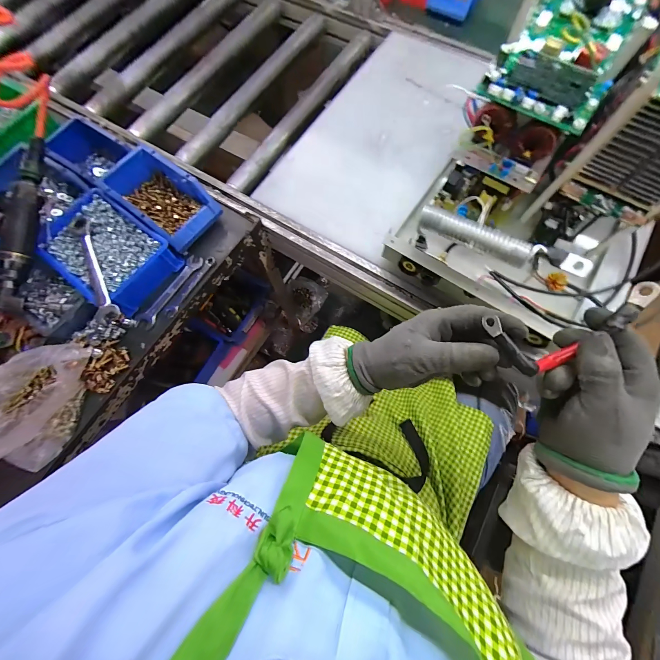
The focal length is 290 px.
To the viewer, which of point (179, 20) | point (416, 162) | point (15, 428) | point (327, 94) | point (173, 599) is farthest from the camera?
point (179, 20)

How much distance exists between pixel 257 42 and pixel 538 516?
121.3 centimetres

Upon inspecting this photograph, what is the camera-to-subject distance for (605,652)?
9.46 inches

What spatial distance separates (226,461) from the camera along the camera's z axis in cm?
28.0

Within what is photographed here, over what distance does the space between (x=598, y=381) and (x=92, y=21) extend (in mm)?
1485

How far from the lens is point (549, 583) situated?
0.259 meters

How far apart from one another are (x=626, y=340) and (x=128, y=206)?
669 mm

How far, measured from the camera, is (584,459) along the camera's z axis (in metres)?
0.235

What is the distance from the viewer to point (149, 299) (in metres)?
0.499

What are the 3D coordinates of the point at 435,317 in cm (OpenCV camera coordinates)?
(10.1, -1.2, 27.7)

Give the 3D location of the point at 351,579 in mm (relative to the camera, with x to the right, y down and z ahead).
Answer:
(15, 175, 202)

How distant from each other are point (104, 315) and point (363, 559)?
1.549 feet

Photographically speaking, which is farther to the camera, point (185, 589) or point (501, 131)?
point (501, 131)

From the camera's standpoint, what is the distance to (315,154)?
57.3 centimetres

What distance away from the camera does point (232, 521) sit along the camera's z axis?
0.641ft

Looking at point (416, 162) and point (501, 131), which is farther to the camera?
point (416, 162)

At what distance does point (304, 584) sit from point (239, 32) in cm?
118.9

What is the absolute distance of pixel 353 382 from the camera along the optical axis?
0.310 m

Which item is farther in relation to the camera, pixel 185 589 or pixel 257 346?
pixel 257 346

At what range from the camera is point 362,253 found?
0.544 meters

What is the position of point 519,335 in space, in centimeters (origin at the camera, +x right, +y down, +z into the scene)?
(16.4, 0.5, 24.9)

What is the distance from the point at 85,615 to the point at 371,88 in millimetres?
880

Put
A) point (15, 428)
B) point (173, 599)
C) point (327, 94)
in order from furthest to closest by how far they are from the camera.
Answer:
1. point (327, 94)
2. point (15, 428)
3. point (173, 599)
